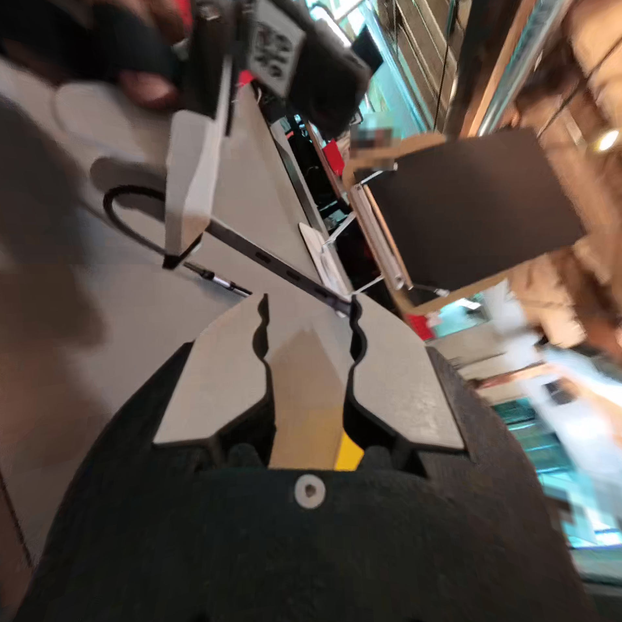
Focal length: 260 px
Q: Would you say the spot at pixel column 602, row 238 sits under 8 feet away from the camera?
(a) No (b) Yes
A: a
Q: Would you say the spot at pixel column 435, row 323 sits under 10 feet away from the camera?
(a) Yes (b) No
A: a
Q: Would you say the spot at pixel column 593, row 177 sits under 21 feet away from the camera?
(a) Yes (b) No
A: a
